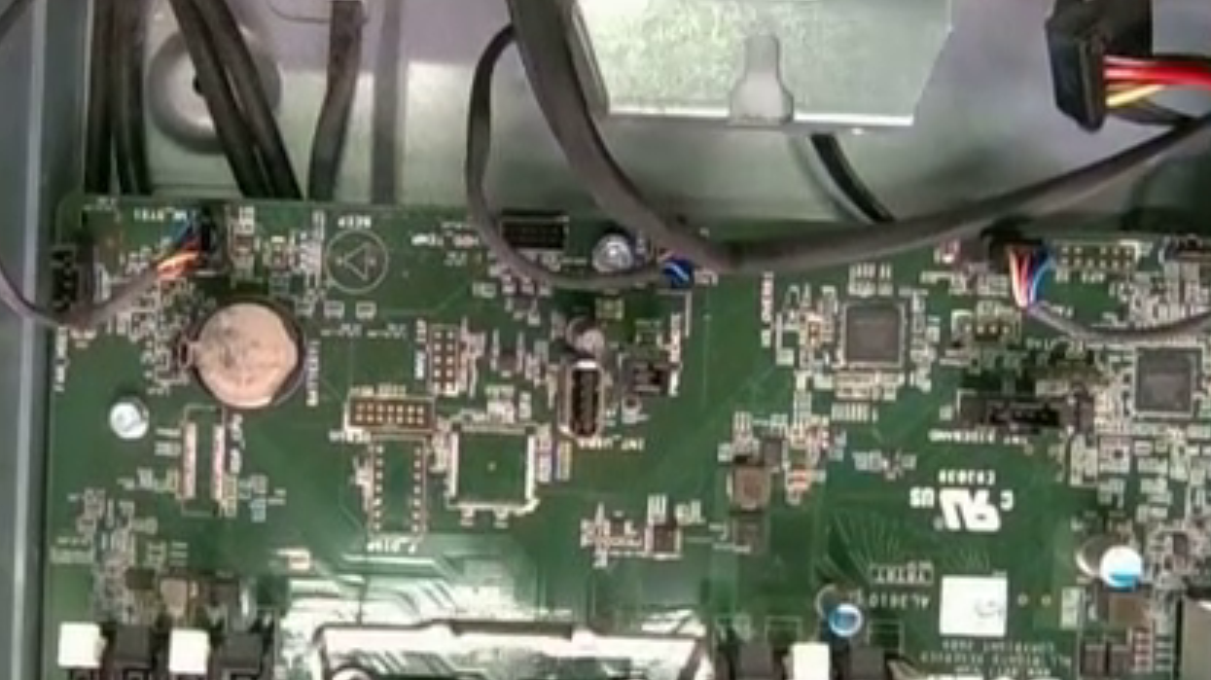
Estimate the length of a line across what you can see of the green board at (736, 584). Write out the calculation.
True span ≈ 22.6 cm
Edges: (46, 568), (1181, 595)
Span in the image = √((1181 - 46)² + (595 - 568)²) = 1135 px
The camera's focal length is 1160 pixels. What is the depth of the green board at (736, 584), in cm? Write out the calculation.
Depth = focal length × true span / span in the image = 1160 × 22.6 / 1135 = 23.1 cm
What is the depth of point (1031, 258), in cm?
20.9
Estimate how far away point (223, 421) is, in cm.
22.9
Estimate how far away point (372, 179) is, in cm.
24.3
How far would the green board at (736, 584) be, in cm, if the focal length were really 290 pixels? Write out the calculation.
Depth = focal length × true span / span in the image = 290 × 22.6 / 1135 = 5.8 cm
